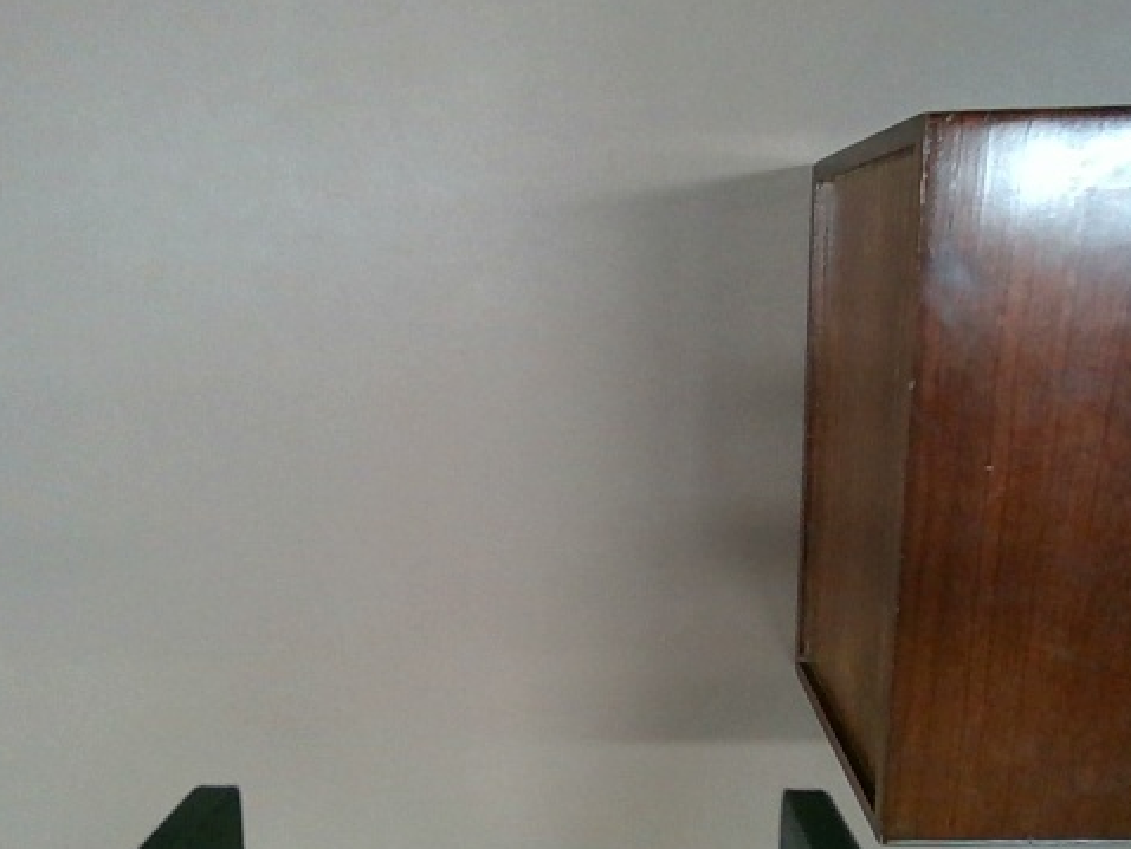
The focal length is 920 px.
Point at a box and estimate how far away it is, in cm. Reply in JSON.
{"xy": [1058, 606], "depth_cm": 42.4}
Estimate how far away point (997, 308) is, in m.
0.39
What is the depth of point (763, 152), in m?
0.58
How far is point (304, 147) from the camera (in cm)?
59.2
